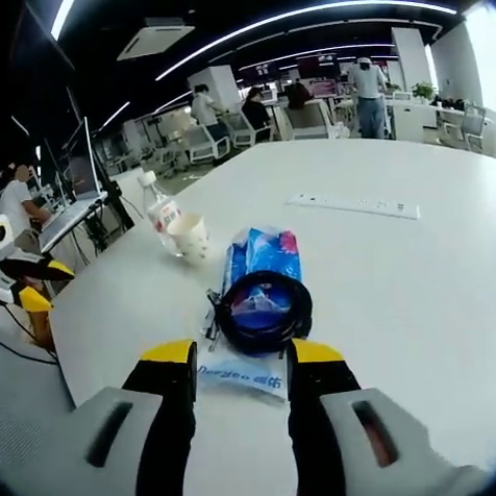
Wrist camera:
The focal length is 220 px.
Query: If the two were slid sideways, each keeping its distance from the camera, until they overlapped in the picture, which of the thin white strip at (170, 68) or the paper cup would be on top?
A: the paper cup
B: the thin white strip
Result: A
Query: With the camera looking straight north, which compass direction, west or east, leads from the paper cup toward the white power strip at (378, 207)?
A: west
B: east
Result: B
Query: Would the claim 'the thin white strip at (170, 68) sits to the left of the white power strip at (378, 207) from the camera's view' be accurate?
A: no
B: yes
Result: B
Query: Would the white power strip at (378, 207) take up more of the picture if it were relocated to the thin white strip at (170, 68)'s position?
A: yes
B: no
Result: B
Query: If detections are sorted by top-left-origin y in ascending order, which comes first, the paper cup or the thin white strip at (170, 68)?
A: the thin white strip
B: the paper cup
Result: A
